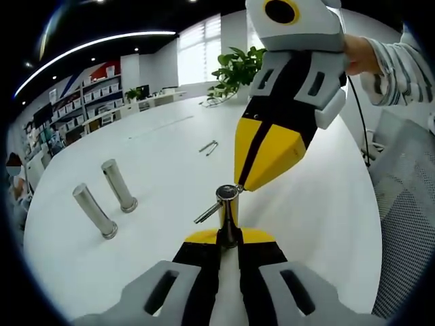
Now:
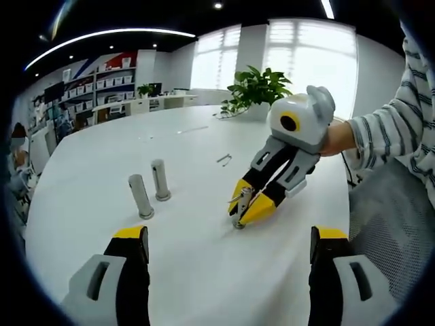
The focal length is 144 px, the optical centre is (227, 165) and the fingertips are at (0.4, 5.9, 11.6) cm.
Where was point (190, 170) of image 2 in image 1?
[166, 166]
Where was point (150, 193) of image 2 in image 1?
[114, 205]
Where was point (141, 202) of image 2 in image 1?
[94, 217]
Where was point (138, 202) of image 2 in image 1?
[93, 219]
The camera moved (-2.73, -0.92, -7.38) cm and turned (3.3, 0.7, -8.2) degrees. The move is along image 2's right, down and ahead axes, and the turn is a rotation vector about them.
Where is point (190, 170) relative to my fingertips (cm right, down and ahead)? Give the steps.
Match in image 1: (166, 166)
Lens distortion: too large to triangulate
Estimated depth ~ 30.0 cm
Right of the camera ~ -7.8 cm
Down from the camera ~ 0.9 cm
From the fingertips = (right, down, depth) - fingertips = (-7.8, 0.9, 30.0) - (0.4, 5.9, 11.6) = (-8.2, -5.0, 18.4) cm
Between the fingers? no
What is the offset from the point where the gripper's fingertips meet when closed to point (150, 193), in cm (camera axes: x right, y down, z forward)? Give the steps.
Match in image 1: (114, 205)
Lens distortion: too large to triangulate
Estimated depth ~ 21.9 cm
Right of the camera ~ -13.1 cm
Down from the camera ~ 4.8 cm
From the fingertips = (right, down, depth) - fingertips = (-13.1, 4.8, 21.9) - (0.4, 5.9, 11.6) = (-13.5, -1.1, 10.3) cm
Between the fingers? no
